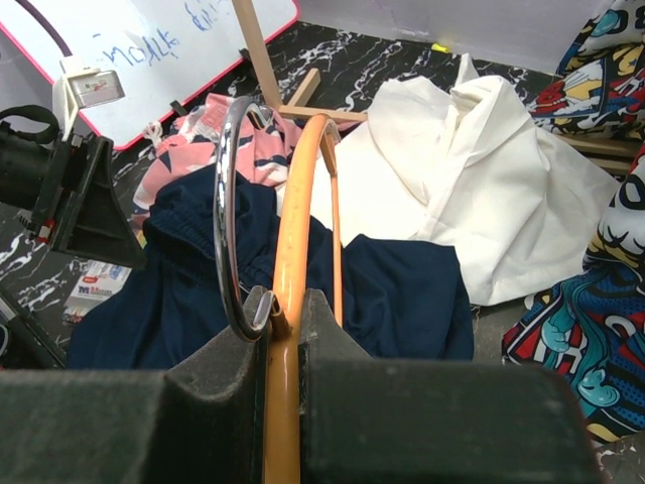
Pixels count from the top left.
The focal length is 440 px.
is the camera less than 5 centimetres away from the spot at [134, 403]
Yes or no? yes
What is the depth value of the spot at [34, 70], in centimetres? Somewhere near 70.8 centimetres.
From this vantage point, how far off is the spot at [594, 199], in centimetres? The depth is 46.0 centimetres.
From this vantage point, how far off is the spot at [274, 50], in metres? I'd estimate 0.823 metres.
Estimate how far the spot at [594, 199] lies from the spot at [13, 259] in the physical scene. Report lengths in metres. Roughly 0.752 metres.
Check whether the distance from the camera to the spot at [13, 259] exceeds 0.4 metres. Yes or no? yes
